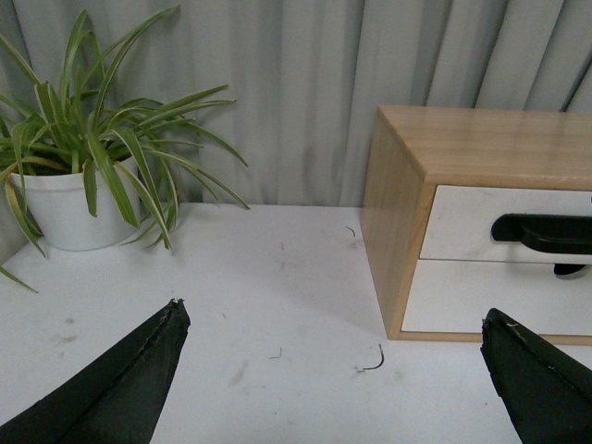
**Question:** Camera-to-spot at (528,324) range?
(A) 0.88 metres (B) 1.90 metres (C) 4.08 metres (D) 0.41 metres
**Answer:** D

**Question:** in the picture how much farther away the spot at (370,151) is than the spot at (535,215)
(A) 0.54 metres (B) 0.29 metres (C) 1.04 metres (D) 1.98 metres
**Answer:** B

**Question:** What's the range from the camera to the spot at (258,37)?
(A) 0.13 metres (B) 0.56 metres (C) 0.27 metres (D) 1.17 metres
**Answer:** B

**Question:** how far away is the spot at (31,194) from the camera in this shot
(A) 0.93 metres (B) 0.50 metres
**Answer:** B

